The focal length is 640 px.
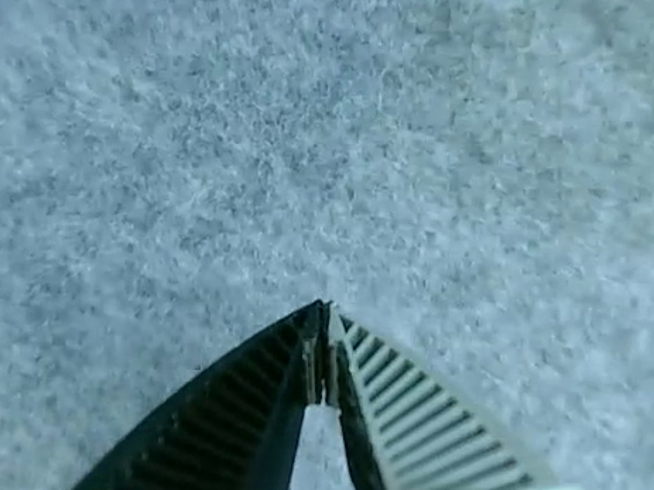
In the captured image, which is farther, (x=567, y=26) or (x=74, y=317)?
(x=74, y=317)

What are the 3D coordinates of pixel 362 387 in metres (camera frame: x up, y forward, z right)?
(-0.023, 0.104, 0.006)

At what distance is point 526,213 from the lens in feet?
0.46

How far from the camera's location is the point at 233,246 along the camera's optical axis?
145 millimetres

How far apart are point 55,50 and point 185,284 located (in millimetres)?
57

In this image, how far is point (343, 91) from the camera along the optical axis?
0.13 meters

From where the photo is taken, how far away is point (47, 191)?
0.472ft

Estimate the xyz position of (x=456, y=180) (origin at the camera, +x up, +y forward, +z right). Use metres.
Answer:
(0.014, 0.138, 0.028)

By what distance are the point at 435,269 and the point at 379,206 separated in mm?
19

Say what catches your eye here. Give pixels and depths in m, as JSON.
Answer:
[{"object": "carpet", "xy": [500, 78], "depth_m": 0.131}]

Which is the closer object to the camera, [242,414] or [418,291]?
[242,414]

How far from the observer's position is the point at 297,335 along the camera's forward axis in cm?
12.0

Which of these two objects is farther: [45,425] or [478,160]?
[45,425]

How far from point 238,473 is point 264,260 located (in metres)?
0.06

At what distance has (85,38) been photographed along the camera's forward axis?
0.13 meters

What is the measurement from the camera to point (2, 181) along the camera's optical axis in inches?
5.66

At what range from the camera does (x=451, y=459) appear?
8.8 centimetres

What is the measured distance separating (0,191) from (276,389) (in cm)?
8.2
